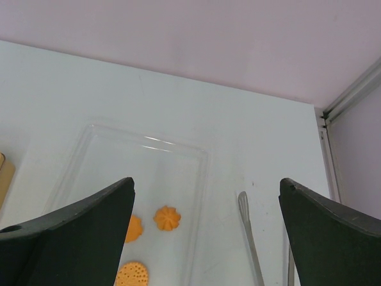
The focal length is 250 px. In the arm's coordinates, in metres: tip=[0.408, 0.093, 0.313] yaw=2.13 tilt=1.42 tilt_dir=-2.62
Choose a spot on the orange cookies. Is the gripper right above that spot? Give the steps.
Orange cookies: at (167, 219)
Going straight down, the gripper lands at: (169, 258)
Gap right in the picture ~ -0.009 m
Gap up in the picture ~ 0.059 m
Picture right, in the arm's axes = (cos(yaw), sin(yaw)) = (cos(2.13), sin(2.13)) = (-0.531, 0.848)
Picture up, in the arm's axes = (-sin(yaw), cos(yaw)) = (-0.848, -0.531)
Move = gap right * picture right + gap up * picture up = -0.009 * (-0.531, 0.848) + 0.059 * (-0.848, -0.531) = (-0.045, -0.039) m
New position = tip + move = (0.408, 0.093) + (-0.045, -0.039) = (0.363, 0.054) m
Length of the move = sqrt((-0.045)**2 + (-0.039)**2) = 0.060 m
Lined up (within 0.02 m)? 0.060 >= 0.02, so no
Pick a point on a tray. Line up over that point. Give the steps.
Tray: at (146, 139)
Going straight down, the gripper lands at: (169, 258)
Gap right in the picture ~ -0.060 m
Gap up in the picture ~ 0.213 m
Picture right, in the arm's axes = (cos(yaw), sin(yaw)) = (cos(2.13), sin(2.13)) = (-0.531, 0.848)
Picture up, in the arm's axes = (-sin(yaw), cos(yaw)) = (-0.848, -0.531)
Move = gap right * picture right + gap up * picture up = -0.060 * (-0.531, 0.848) + 0.213 * (-0.848, -0.531) = (-0.149, -0.164) m
New position = tip + move = (0.408, 0.093) + (-0.149, -0.164) = (0.259, -0.071) m
Length of the move = sqrt((-0.149)**2 + (-0.164)**2) = 0.222 m
Lined up before moving (within 0.02 m)? 0.222 >= 0.02, so no
